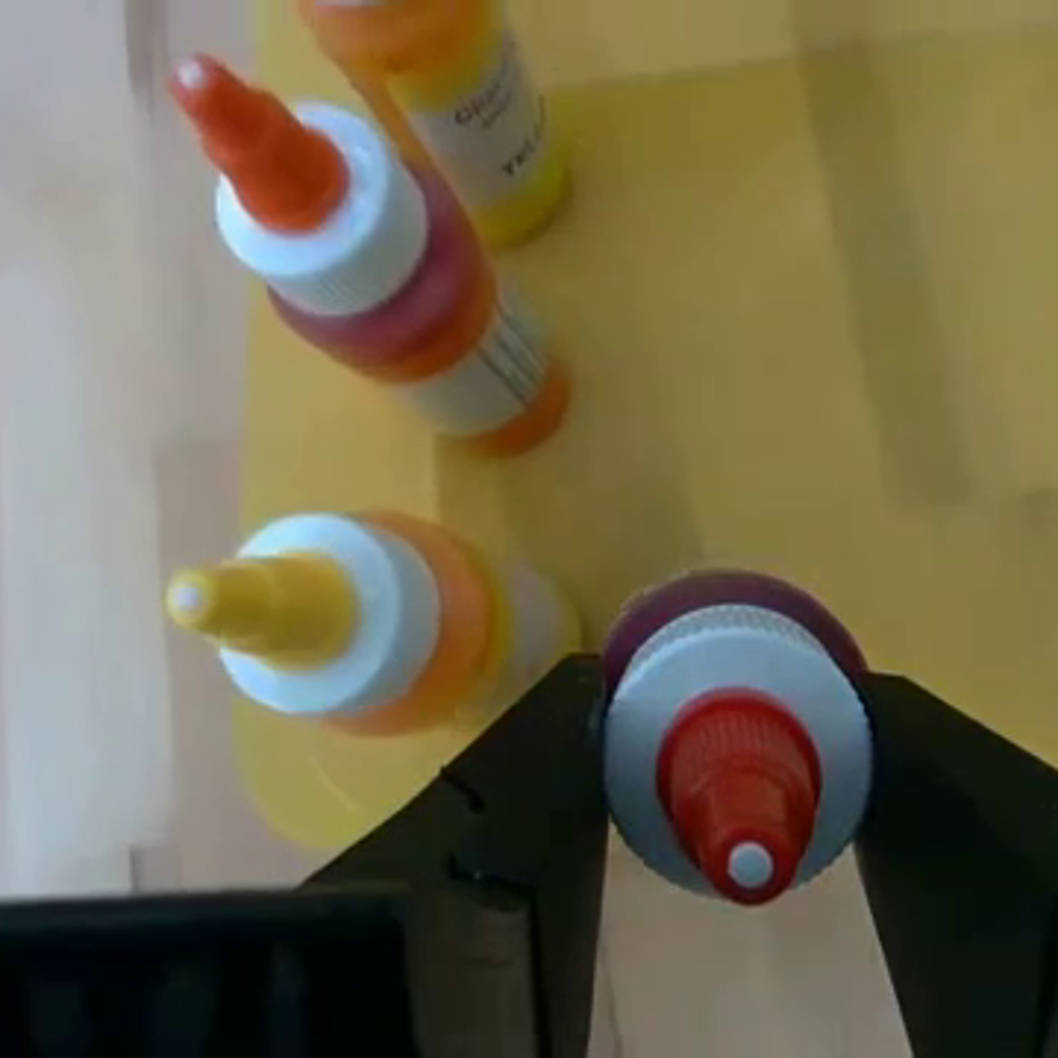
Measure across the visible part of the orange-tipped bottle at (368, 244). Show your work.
Real size ≈ 3.2 cm
Opposite edges: (289, 324), (437, 177)
Apparent size = √((437 - 289)² + (324 - 177)²) = 209 px
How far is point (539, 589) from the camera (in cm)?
19.7
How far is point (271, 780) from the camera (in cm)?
21.9
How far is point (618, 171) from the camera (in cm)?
23.2
